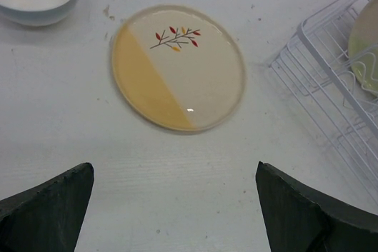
The yellow plate at (179,68) sits 0.293 meters from the gripper's fingertips.
